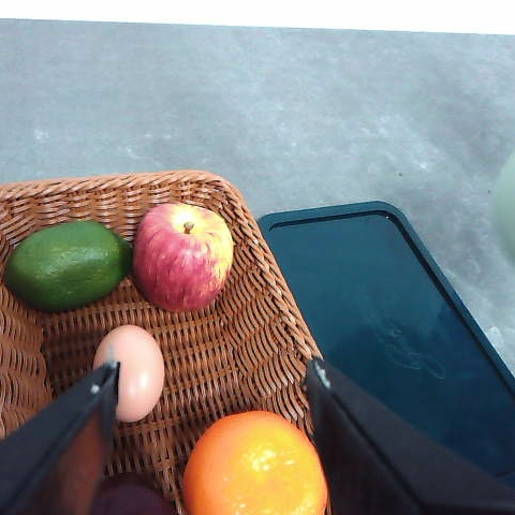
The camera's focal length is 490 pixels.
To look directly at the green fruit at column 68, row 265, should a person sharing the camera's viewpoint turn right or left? left
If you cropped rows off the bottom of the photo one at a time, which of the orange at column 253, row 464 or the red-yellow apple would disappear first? the orange
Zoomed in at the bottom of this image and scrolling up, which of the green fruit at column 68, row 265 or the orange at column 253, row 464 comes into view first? the orange
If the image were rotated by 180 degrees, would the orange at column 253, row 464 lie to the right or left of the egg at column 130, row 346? left
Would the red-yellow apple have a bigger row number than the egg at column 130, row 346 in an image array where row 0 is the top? no
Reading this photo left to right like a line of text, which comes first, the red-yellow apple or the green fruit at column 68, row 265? the green fruit
